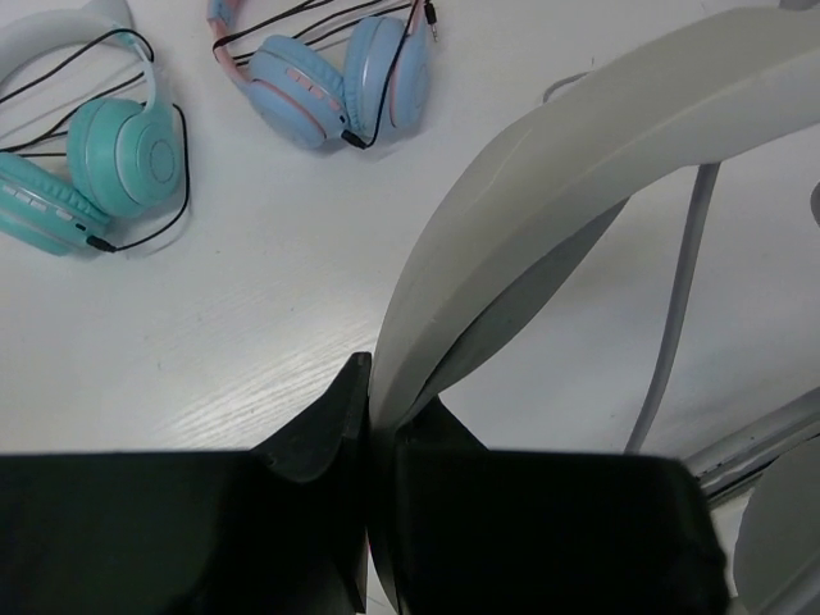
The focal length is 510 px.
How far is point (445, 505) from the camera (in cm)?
3.2
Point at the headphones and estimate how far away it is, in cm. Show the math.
Pixel: (314, 103)
Endpoints: (228, 74), (428, 74)
Size in pixels = 428 - 228 = 200 px
Actual size: about 15.9 cm
Distance = focal length * actual size / size in pixels = 510 * 15.9 / 200 = 40.5 cm
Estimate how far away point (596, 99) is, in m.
0.074
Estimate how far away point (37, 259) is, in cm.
42.3
